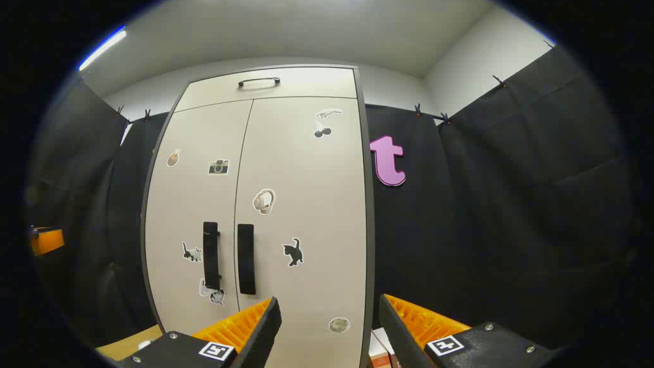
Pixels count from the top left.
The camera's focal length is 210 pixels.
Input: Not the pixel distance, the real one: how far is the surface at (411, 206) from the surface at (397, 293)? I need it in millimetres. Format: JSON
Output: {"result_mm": 575}
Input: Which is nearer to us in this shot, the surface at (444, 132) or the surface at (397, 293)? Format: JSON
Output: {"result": "surface at (397, 293)"}
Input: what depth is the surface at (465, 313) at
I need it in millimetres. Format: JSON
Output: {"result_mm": 650}
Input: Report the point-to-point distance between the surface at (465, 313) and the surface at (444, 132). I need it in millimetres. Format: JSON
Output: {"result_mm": 1247}
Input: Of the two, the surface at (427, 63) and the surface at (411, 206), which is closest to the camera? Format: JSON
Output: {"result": "surface at (411, 206)"}
